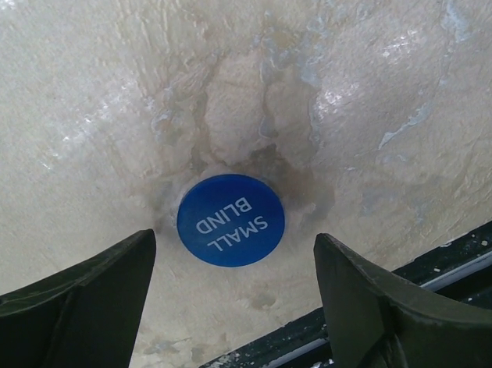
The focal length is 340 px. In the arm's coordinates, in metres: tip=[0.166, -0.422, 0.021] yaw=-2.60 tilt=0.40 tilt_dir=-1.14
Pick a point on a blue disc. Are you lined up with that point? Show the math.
Blue disc: at (231, 221)
Going straight down, the gripper lands at: (234, 230)
Gap right in the picture ≈ -0.001 m
Gap up in the picture ≈ 0.004 m
Picture right, in the arm's axes = (cos(yaw), sin(yaw)) = (cos(-2.60), sin(-2.60)) = (-0.857, -0.516)
Picture up, in the arm's axes = (-sin(yaw), cos(yaw)) = (0.516, -0.857)
Move = gap right · picture right + gap up · picture up = -0.001 · (-0.857, -0.516) + 0.004 · (0.516, -0.857) = (0.003, -0.003) m
Goal = tip + move = (0.166, -0.422) + (0.003, -0.003) = (0.169, -0.425) m
Length of the move = √(0.003² + (-0.003)²) = 0.004 m
Lined up (within 0.02 m)? 0.004 < 0.02, so yes
